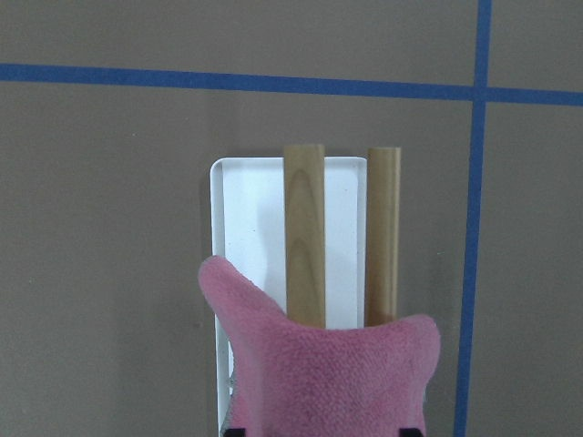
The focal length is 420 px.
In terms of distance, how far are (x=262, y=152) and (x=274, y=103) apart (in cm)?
3.3

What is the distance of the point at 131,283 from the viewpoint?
0.275 meters

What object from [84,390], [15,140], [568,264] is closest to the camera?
[15,140]

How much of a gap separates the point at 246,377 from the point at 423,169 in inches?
7.83

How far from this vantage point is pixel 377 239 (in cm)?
18.9

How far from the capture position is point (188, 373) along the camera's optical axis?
0.287 m

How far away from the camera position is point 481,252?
0.312m

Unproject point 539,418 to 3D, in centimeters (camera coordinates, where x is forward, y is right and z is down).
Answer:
(33.6, 19.8, 15.8)

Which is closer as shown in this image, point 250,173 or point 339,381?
point 339,381

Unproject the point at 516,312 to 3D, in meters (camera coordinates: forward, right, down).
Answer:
(0.322, 0.170, 0.070)

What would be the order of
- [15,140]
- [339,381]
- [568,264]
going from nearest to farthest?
[339,381] → [15,140] → [568,264]

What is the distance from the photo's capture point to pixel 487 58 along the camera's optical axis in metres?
0.296

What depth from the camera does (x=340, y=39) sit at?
10.96 inches

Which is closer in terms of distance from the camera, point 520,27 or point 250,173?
point 250,173

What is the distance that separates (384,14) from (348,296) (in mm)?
192

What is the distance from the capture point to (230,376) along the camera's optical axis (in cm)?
28.7

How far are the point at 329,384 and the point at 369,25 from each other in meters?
0.238

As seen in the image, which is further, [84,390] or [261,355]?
[84,390]

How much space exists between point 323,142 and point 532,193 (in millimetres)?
162

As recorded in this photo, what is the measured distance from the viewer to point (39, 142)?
257mm

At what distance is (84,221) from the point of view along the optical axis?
0.266m

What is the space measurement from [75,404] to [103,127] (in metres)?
0.181

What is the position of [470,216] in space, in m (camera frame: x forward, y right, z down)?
(0.307, 0.129, -0.003)
